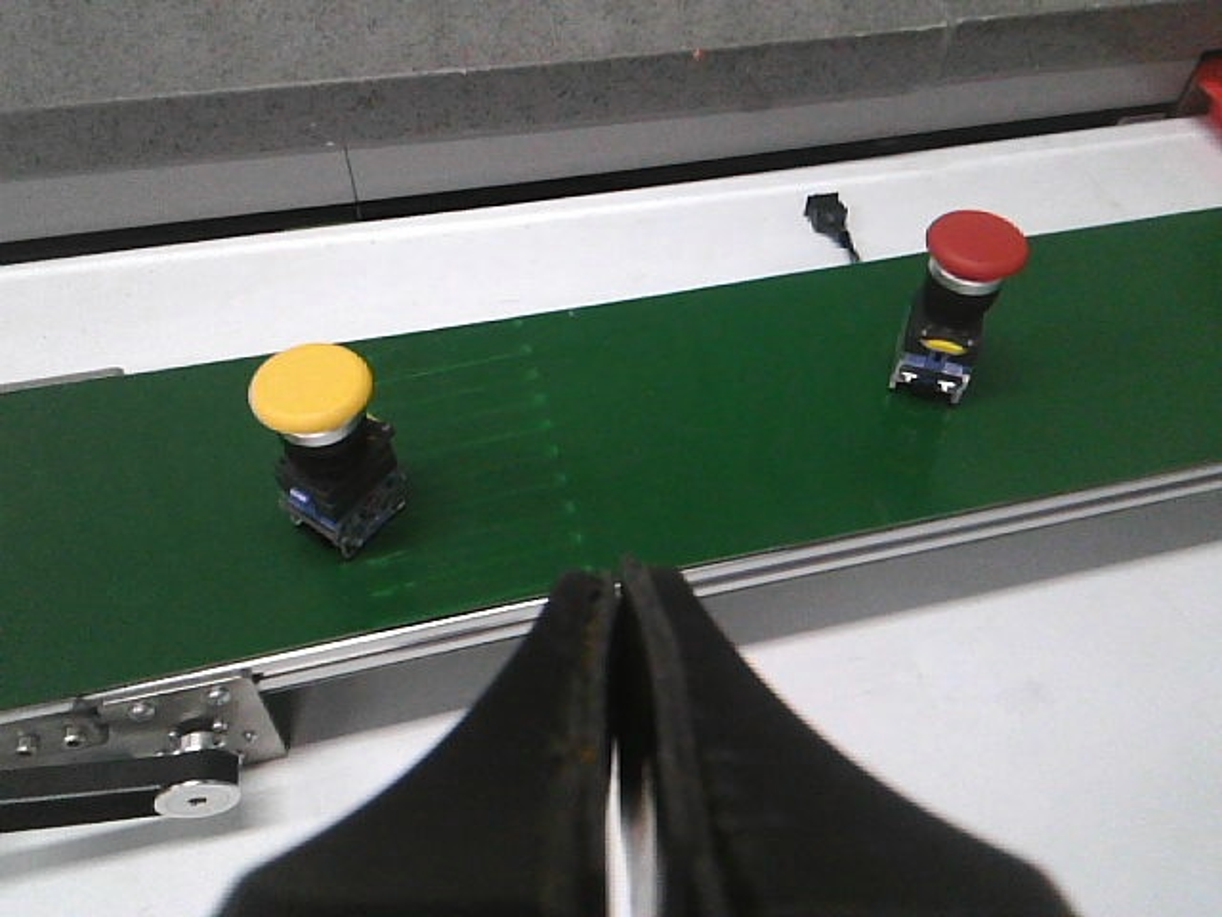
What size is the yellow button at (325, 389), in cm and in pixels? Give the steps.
True size: about 3.7 cm
Endpoints: (249, 389), (371, 389)
Size in pixels = 371 - 249 = 122 px
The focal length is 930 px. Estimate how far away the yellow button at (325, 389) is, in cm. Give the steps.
Depth = focal length * true size / size in pixels = 930 * 3.7 / 122 = 28.2 cm
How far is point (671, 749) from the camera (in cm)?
7.7
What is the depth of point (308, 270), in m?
0.559
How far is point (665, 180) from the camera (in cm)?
63.2
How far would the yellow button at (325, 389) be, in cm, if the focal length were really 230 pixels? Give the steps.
Depth = focal length * true size / size in pixels = 230 * 3.7 / 122 = 7.0 cm
